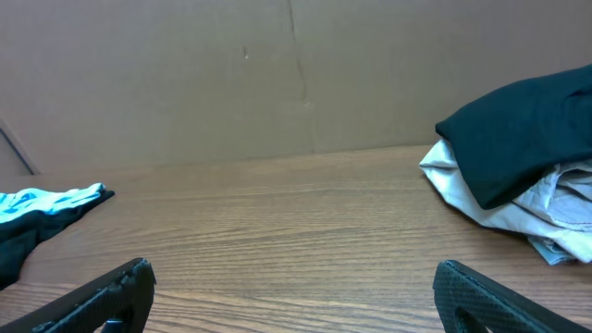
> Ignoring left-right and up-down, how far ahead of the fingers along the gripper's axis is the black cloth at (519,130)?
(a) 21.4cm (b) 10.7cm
a
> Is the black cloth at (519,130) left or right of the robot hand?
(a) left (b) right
b
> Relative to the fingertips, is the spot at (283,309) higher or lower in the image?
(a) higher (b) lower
b
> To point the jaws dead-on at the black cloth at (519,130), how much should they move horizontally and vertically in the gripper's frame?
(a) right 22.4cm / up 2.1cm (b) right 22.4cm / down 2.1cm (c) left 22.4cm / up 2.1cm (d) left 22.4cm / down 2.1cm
b
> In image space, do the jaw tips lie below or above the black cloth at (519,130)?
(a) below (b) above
a
